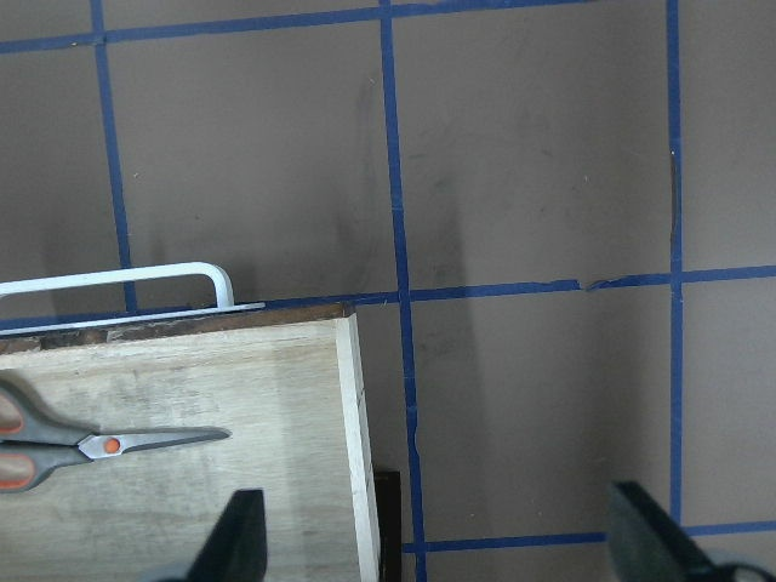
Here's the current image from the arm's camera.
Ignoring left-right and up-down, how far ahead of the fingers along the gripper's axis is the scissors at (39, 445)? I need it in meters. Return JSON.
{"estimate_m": 0.236}
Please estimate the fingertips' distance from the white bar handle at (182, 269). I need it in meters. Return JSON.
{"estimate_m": 0.276}
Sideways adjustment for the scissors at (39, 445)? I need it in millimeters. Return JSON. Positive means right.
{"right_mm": -265}
